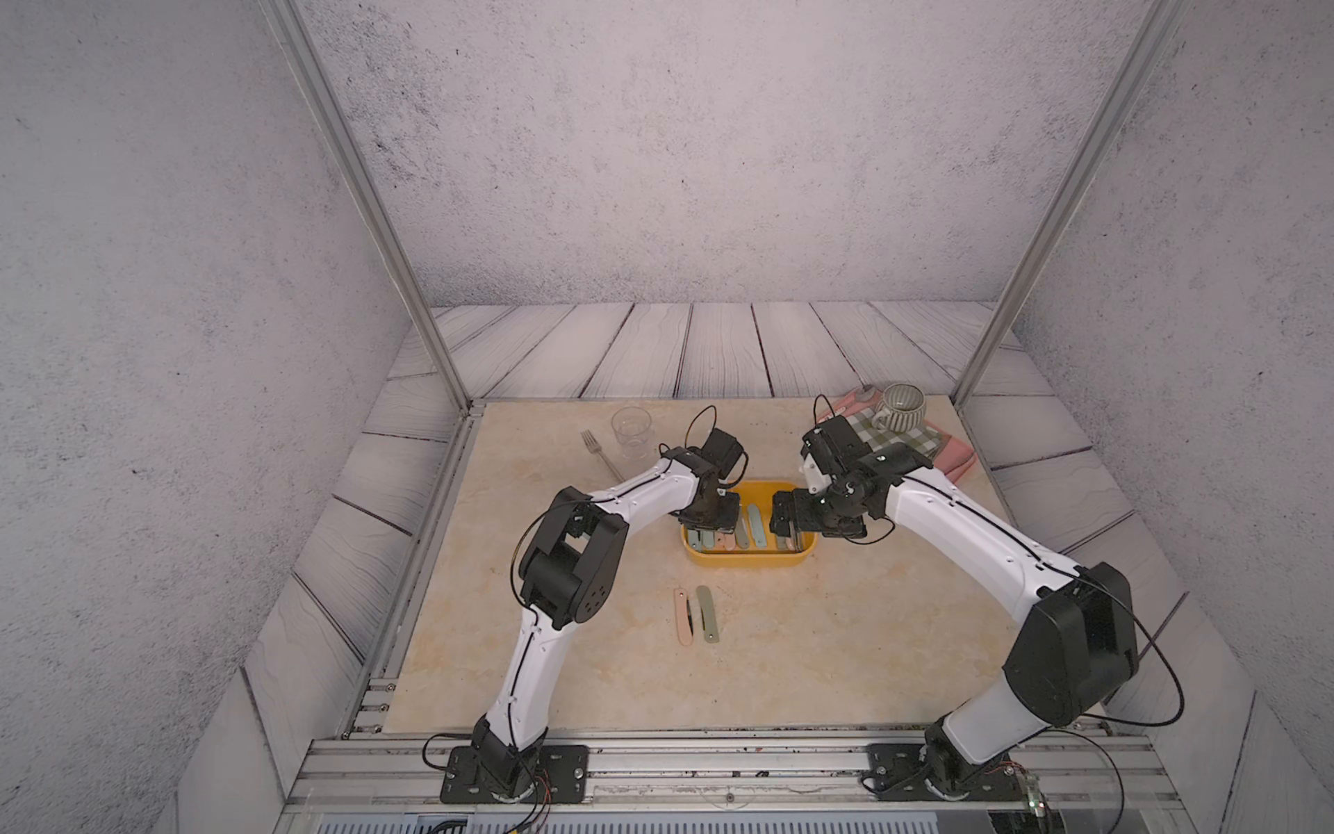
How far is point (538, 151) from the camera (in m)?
0.864
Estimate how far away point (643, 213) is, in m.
0.939
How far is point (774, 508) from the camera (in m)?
0.785
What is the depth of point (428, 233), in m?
0.961
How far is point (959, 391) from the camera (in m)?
1.234
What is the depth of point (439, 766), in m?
0.745
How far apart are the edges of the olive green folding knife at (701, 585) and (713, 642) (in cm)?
9.8
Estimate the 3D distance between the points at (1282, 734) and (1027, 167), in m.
0.846
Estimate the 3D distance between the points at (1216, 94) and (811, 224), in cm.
53.2
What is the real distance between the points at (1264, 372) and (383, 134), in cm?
124.4
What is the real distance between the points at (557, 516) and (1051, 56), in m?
0.950
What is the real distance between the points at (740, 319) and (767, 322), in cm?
5.8
